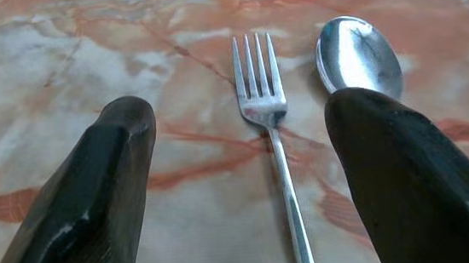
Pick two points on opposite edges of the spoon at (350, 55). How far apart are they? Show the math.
True size ~ 3.8 cm
Edges: (317, 52), (397, 60)
Size in the image = sqrt((397 - 317)**2 + (60 - 52)**2) = 80 px
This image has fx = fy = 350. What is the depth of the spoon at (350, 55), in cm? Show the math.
Distance from the camera = focal length * true size / size in the image = 350 * 3.8 / 80 = 16.6 cm
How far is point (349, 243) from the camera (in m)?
0.130
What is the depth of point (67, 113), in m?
0.189
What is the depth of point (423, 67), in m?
0.182
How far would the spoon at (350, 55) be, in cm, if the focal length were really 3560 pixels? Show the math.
Distance from the camera = focal length * true size / size in the image = 3560 * 3.8 / 80 = 169.1 cm
